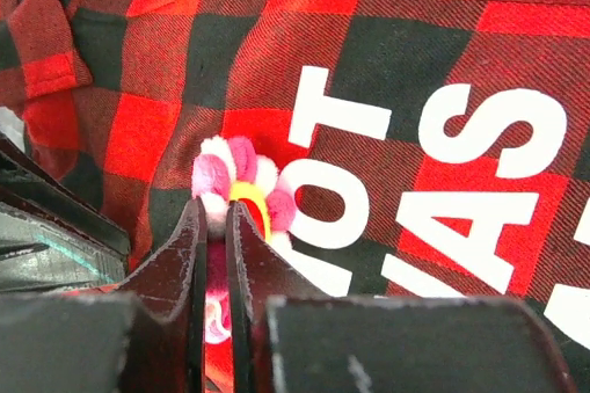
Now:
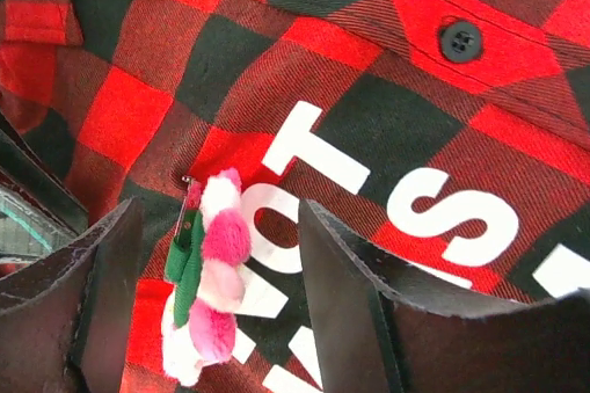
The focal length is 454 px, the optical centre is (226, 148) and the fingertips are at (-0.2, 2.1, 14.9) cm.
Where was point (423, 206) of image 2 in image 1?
[456, 127]
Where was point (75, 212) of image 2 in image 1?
[113, 233]
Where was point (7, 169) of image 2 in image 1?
[40, 203]
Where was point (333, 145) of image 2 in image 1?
[349, 100]
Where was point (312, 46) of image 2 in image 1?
[294, 7]
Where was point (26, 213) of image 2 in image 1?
[64, 239]
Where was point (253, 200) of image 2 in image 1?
[290, 181]
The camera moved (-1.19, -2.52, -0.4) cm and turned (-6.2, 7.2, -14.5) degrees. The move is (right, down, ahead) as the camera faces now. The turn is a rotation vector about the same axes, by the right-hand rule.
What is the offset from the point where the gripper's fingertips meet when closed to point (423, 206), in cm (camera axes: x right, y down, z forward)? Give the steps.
Match in image 1: (456, 127)
Lens distortion: small
With the camera's turn undone = (456, 127) rotated by (6.2, -7.2, 14.5) degrees = (394, 129)
Shift in y = 129 − 206 = -77 px
Pixels from centre = 129 − 148 = -19 px
Depth = (focal length × move down − pixels from centre × move ahead) ÷ shift = (454 × (-2.52) − (-19) × (-0.4)) ÷ (-77) = (-1144.08 − 7.6) ÷ (-77) = -1151.68 ÷ (-77) = 15.0 cm
Right of the camera = (x − centre x) × depth ÷ focal length = (423 − 226) × 15.0 ÷ 454 = 6.5 cm
Down from the camera = (y − centre y) × depth ÷ focal length = (206 − 148) × 15.0 ÷ 454 = 1.9 cm
From the fingertips = (right, down, depth) − fingertips = (6.5, 1.9, 15.0) − (-0.2, 2.1, 14.9) = (6.7, -0.2, 0.1) cm
Is that point where the fingertips would close? no
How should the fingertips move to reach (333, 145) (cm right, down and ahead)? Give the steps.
Match in image 1: (349, 100)
Lens distortion: small
With the camera's turn undone = (349, 100) rotated by (6.2, -7.2, 14.5) degrees = (305, 77)
Shift in y = 77 − 145 = -68 px
Pixels from centre = 77 − 148 = -71 px
Depth = (focal length × move down − pixels from centre × move ahead) ÷ shift = (454 × (-2.52) − (-71) × (-0.4)) ÷ (-68) = (-1144.08 − 28.4) ÷ (-68) = -1172.48 ÷ (-68) = 17.2 cm
Right of the camera = (x − centre x) × depth ÷ focal length = (333 − 226) × 17.2 ÷ 454 = 4.1 cm
Down from the camera = (y − centre y) × depth ÷ focal length = (145 − 148) × 17.2 ÷ 454 = -0.1 cm
From the fingertips = (right, down, depth) − fingertips = (4.1, -0.1, 17.2) − (-0.2, 2.1, 14.9) = (4.3, -2.2, 2.3) cm
Is that point where the fingertips would close? no
